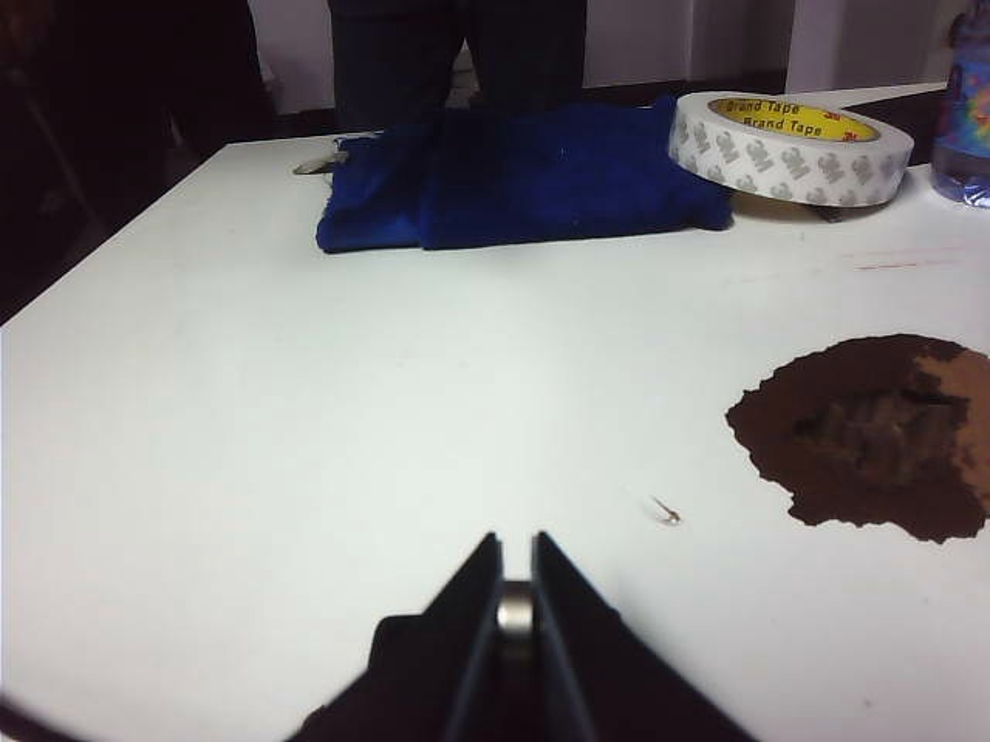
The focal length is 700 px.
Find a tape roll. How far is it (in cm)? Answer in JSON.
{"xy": [764, 146], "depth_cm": 30.3}
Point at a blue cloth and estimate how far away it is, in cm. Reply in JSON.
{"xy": [461, 178], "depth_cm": 37.3}
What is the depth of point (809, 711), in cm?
14.5
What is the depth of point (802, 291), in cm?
27.8
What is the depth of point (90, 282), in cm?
35.0
